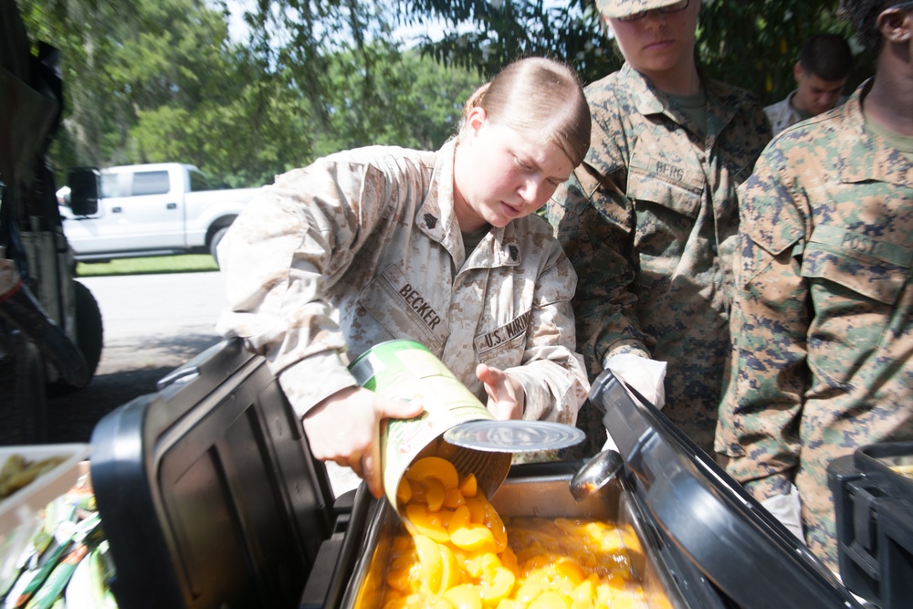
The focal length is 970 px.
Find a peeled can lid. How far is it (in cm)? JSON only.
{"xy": [513, 436], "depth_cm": 99.4}
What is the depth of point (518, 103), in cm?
132.0
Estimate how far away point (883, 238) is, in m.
1.381
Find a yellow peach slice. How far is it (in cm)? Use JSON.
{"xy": [429, 564], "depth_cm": 104.7}
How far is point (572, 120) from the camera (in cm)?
131.2
